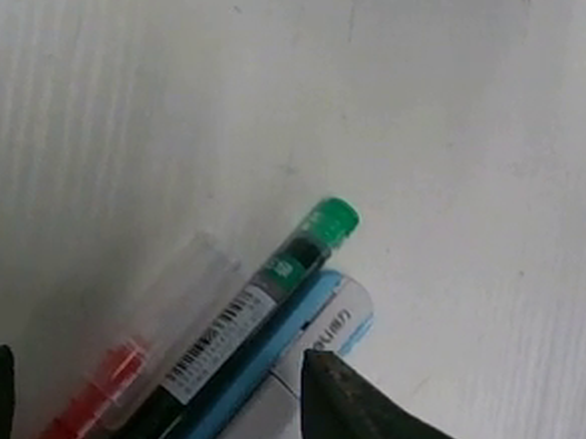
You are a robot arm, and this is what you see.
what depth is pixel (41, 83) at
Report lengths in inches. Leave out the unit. 6.0
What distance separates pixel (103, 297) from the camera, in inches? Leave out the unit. 6.3
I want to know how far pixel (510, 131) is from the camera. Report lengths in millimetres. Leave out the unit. 218
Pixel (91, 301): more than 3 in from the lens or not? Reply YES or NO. YES.
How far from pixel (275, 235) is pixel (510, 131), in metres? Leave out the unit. 0.076
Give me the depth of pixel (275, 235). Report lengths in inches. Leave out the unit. 7.1
